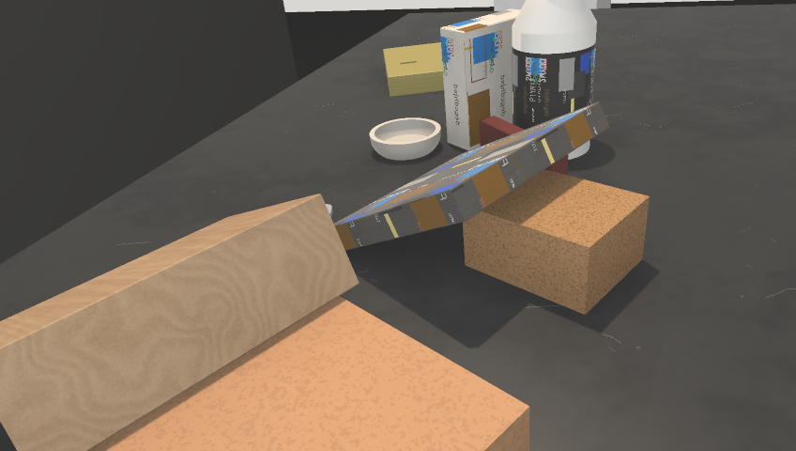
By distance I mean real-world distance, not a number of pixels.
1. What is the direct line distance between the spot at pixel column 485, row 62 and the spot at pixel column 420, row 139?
~7.0 cm
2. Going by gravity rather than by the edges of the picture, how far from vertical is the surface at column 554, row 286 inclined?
~0°
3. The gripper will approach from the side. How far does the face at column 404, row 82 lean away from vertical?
~0°
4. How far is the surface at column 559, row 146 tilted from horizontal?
~62°
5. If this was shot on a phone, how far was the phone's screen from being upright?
~29°
